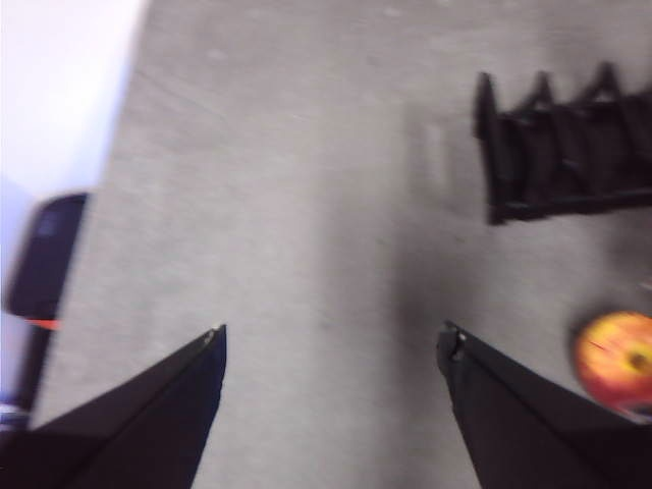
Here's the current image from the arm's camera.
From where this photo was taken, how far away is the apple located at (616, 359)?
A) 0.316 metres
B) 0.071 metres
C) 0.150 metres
A
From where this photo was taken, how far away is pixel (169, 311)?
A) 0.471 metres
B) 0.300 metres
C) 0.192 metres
A
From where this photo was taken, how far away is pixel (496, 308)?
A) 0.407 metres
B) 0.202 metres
A
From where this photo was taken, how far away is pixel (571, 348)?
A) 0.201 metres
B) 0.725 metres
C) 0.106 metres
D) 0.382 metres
D
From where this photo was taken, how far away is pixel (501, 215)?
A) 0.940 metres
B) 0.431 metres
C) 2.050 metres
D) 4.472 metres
B
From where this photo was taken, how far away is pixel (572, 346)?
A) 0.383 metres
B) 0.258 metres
A
